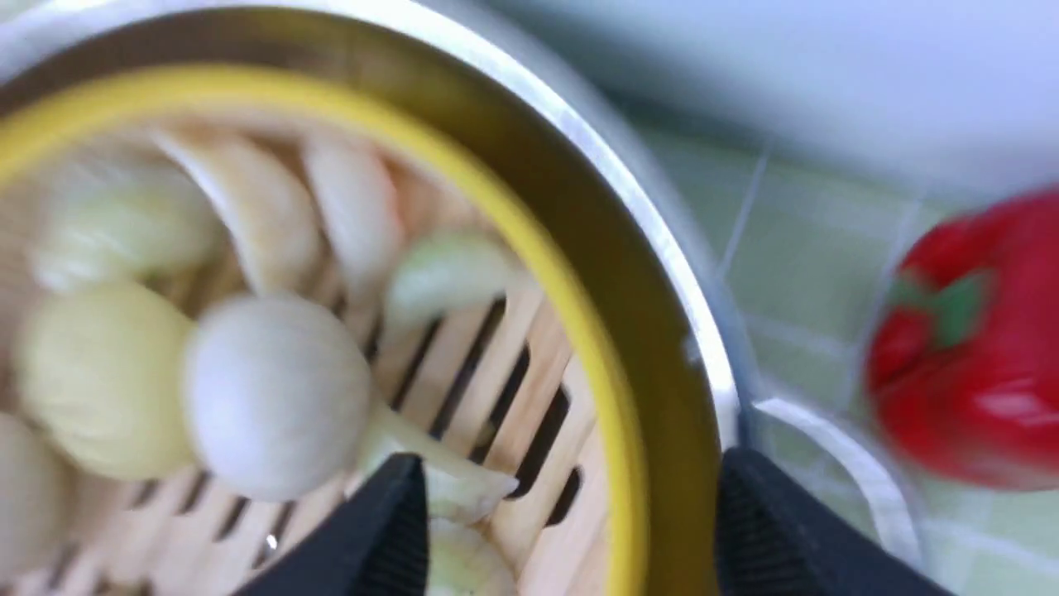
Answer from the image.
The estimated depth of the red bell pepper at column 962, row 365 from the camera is 17.9 cm.
